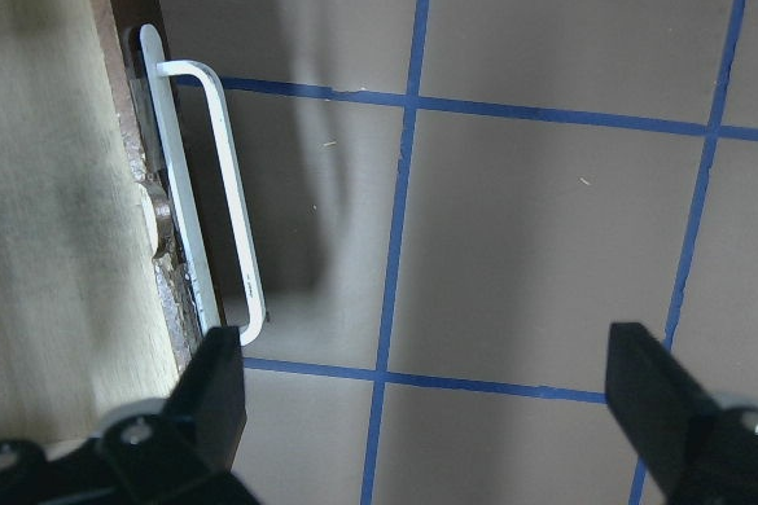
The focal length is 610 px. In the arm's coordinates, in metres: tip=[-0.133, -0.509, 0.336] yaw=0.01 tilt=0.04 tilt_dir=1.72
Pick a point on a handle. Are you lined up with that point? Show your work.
Handle: at (235, 194)
Spot straight below the gripper: (406, 171)
Offset right in the picture ≈ -0.097 m
Offset up in the picture ≈ 0.009 m, ignoring height (the point only appears below the landing spot because of the viewpoint)
Picture right, in the arm's axes = (cos(yaw), sin(yaw)) = (cos(0.01), sin(0.01)) = (1.000, 0.010)
Picture up, in the arm's axes = (-sin(yaw), cos(yaw)) = (-0.010, 1.000)
Move = offset right · picture right + offset up · picture up = -0.097 · (1.000, 0.010) + 0.009 · (-0.010, 1.000) = (-0.097, 0.008) m
Target = tip + move = (-0.133, -0.509) + (-0.097, 0.008) = (-0.230, -0.501) m
Length of the move = √((-0.097)² + 0.008²) = 0.097 m
Lined up (within 0.02 m)? 0.097 ≥ 0.02, so no
